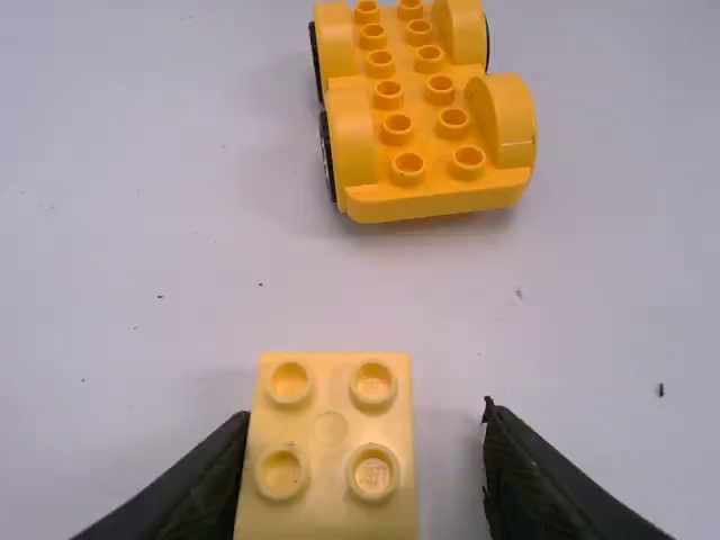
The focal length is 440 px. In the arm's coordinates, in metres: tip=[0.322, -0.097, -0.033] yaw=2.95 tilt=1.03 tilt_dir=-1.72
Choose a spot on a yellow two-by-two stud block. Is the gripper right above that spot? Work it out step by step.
Yellow two-by-two stud block: at (331, 444)
Going straight down, the gripper lands at: (371, 433)
Gap right in the image ≈ -0.006 m
Gap up in the image ≈ -0.004 m
Image right, in the arm's axes = (cos(yaw), sin(yaw)) = (cos(2.95), sin(2.95)) = (-0.982, 0.190)
Image up, in the arm's axes = (-sin(yaw), cos(yaw)) = (-0.190, -0.982)
Move = gap right * image right + gap up * image up = -0.006 * (-0.982, 0.190) + (-0.004) * (-0.190, -0.982) = (0.007, 0.003) m
New position = tip + move = (0.322, -0.097) + (0.007, 0.003) = (0.329, -0.094) m
Length of the move = sqrt(0.007^2 + 0.003^2) = 0.008 m
Lined up (within 0.02 m)? 0.008 < 0.02, so yes
